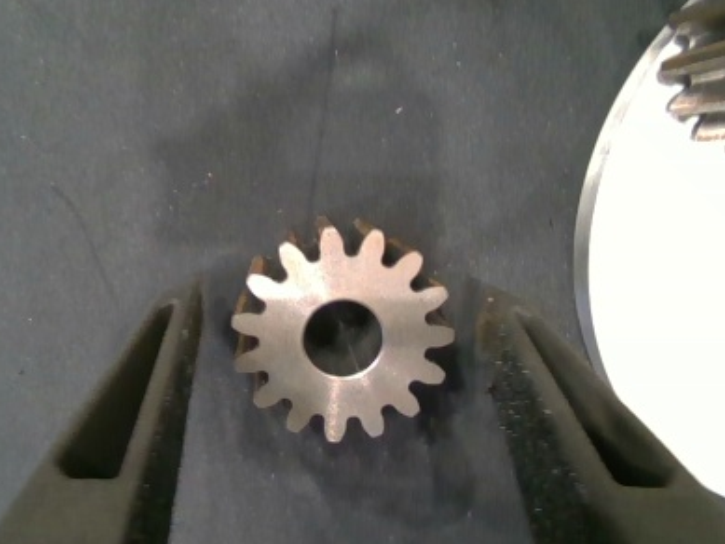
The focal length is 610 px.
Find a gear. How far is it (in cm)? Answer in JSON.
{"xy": [340, 336], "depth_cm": 13.7}
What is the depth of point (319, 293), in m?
0.120
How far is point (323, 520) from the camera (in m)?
0.152
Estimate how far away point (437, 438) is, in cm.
14.6
